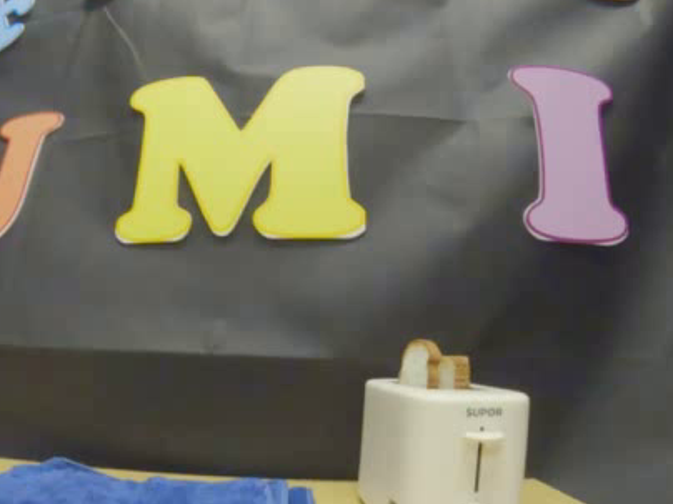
<question>From this vantage point, how far off is the point at 665,418?
A) 63 centimeters
B) 39 centimeters</question>
<answer>A</answer>
<question>what depth is the point at 528,137 at
A) 41 centimeters
B) 13 centimeters
C) 73 centimeters
D) 23 centimeters</question>
<answer>C</answer>
<question>What is the distance between the camera and the point at 109,380?
A) 26 centimeters
B) 16 centimeters
C) 42 centimeters
D) 68 centimeters</question>
<answer>D</answer>
<question>What is the distance between the camera and the point at 240,411?
A) 67 centimeters
B) 98 centimeters
C) 144 centimeters
D) 46 centimeters</question>
<answer>A</answer>
<question>Looking at this photo, is the point at 305,418 or the point at 114,14 farther from where the picture was taken?
A) the point at 305,418
B) the point at 114,14</question>
<answer>B</answer>
<question>Checking: how far is the point at 672,170 from my camera right now?
A) 117 centimeters
B) 70 centimeters</question>
<answer>B</answer>
